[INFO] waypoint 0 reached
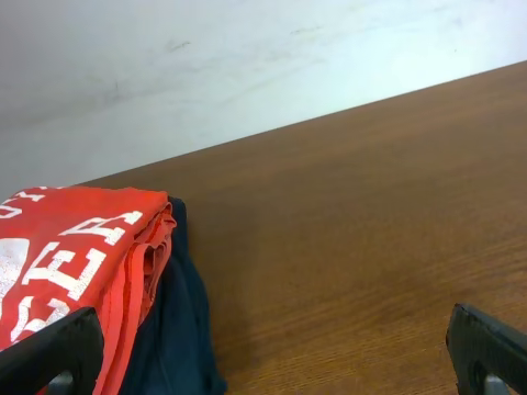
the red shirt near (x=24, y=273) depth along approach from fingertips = 117 millimetres.
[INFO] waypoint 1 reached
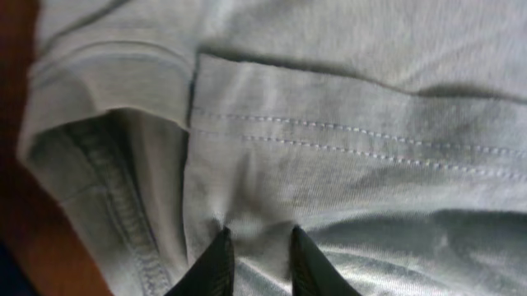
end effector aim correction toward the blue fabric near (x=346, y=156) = Right by 30 millimetres / up by 28 millimetres.
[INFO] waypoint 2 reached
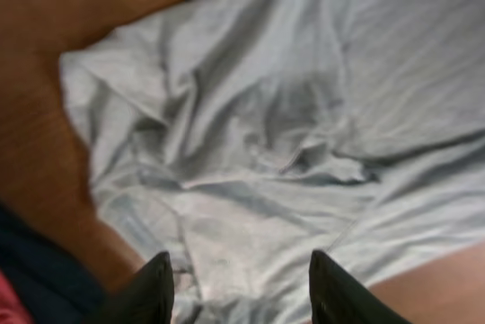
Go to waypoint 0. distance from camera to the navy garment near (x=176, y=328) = 252 millimetres.
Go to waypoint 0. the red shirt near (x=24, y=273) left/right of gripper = Left.
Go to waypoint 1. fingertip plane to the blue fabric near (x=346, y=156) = 13 millimetres.
